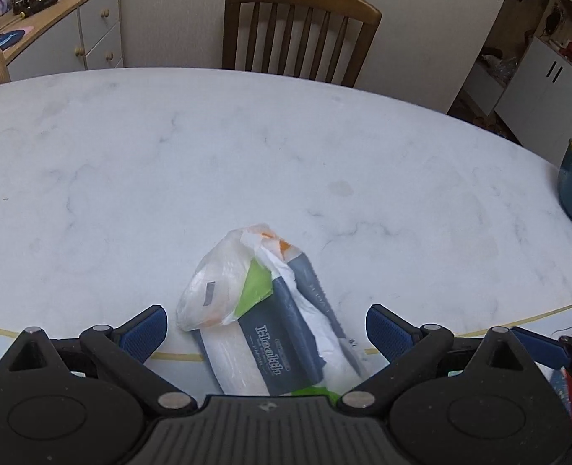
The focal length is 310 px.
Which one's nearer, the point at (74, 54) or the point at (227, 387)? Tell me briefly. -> the point at (227, 387)
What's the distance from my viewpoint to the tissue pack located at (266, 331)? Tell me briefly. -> It's roughly 14 cm from the lens.
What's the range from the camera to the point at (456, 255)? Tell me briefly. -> Its depth is about 24 cm.
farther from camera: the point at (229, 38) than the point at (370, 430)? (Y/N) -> Y
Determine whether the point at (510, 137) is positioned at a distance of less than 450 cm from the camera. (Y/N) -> Y
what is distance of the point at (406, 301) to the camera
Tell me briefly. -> It's 21 cm away.
